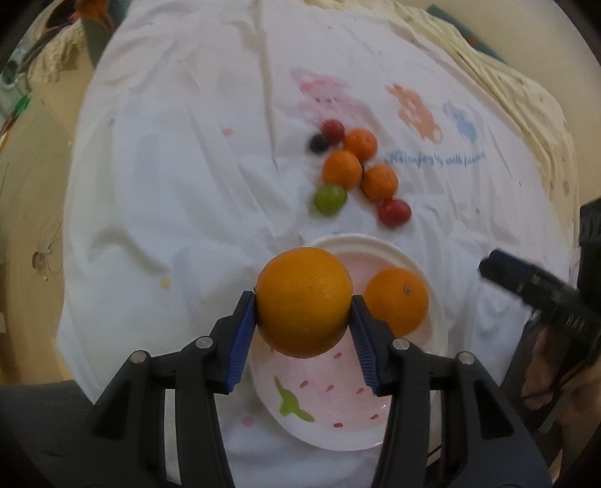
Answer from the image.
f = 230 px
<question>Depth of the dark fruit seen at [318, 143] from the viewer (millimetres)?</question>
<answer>251 millimetres</answer>
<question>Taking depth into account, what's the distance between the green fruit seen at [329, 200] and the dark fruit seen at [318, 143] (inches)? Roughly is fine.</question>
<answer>3 inches</answer>
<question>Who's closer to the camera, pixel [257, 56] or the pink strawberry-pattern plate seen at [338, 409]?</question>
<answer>The pink strawberry-pattern plate seen at [338, 409]</answer>
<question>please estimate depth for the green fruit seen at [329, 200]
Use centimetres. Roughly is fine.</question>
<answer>22 centimetres</answer>
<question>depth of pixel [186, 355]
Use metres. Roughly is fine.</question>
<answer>0.07 metres</answer>
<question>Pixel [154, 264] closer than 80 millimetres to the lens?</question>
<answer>No</answer>
